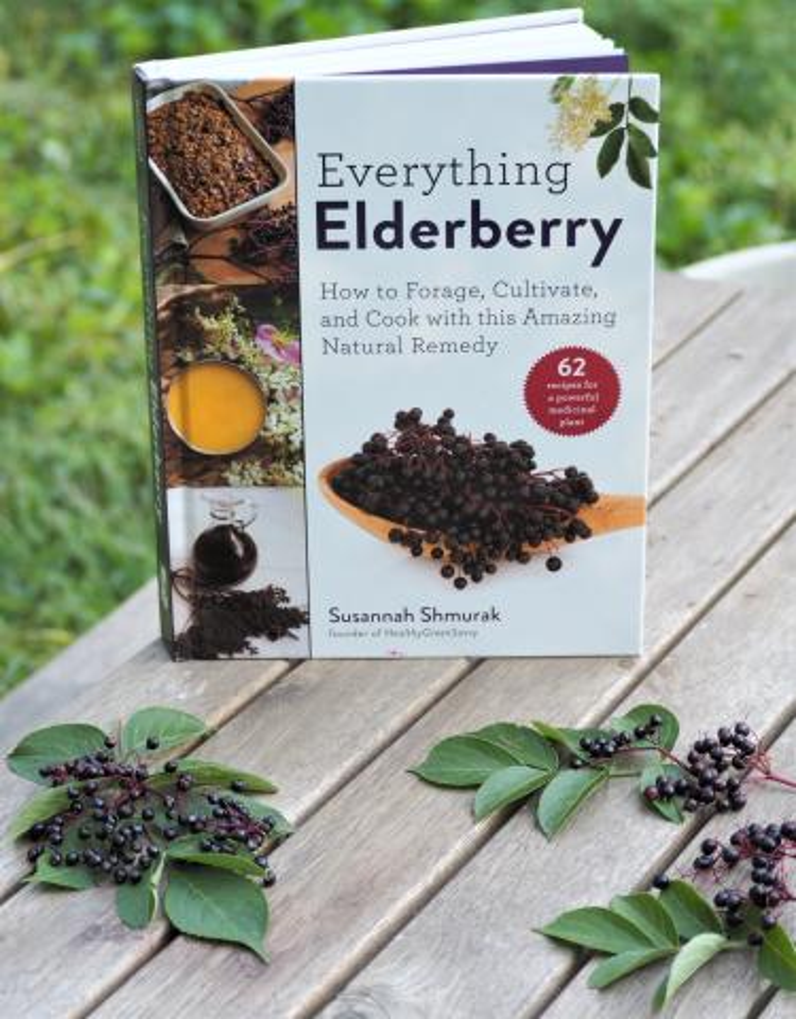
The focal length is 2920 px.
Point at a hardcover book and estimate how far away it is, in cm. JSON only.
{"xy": [402, 342], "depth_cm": 111.1}
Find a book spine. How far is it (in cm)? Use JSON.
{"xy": [153, 364], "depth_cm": 112.0}
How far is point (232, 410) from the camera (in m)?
1.118
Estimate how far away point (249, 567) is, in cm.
114.4
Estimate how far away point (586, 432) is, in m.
1.126
